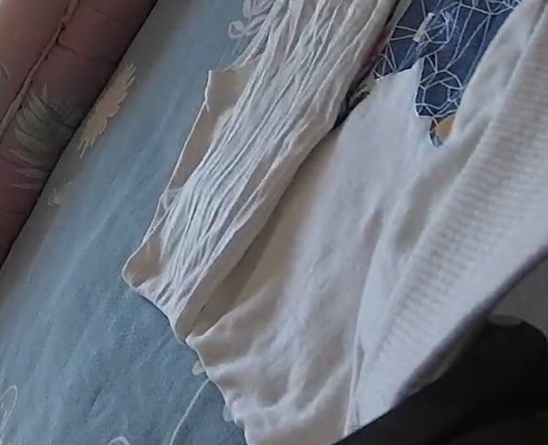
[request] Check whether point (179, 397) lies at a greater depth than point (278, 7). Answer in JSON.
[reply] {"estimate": false}
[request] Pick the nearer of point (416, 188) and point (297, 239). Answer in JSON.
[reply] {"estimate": "point (416, 188)"}
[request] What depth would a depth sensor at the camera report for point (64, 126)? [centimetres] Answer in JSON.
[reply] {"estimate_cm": 94.2}
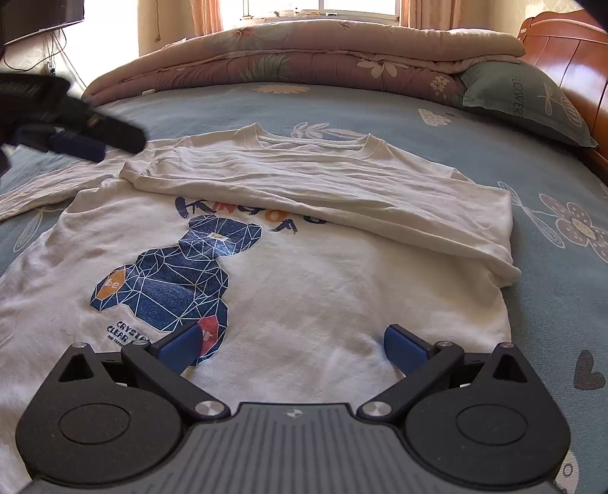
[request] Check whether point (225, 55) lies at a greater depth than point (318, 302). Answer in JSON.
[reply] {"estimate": true}
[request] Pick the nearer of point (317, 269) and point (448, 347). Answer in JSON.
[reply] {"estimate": "point (448, 347)"}
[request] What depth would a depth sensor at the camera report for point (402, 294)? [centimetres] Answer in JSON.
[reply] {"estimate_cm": 15.7}
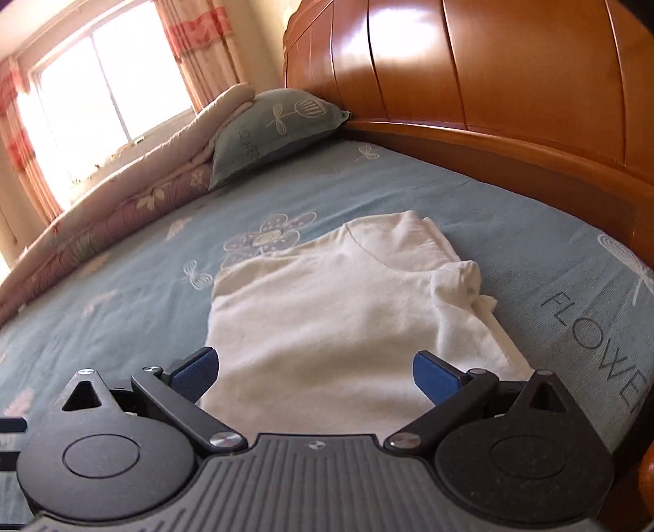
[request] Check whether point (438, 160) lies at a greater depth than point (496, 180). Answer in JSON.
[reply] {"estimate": true}
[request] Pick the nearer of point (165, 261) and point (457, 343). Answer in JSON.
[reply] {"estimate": "point (457, 343)"}
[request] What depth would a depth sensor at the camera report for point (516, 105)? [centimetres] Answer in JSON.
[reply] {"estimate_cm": 25.5}
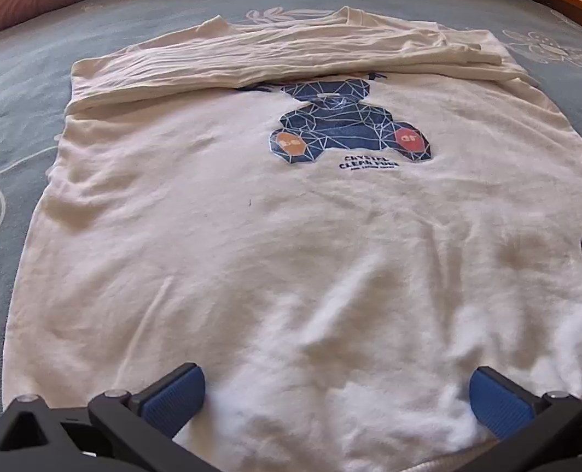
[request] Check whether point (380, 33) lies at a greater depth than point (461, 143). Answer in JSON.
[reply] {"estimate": true}
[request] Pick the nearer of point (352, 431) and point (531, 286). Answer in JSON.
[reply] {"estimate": "point (352, 431)"}
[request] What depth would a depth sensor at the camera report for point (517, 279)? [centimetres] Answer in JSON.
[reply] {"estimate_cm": 17.3}
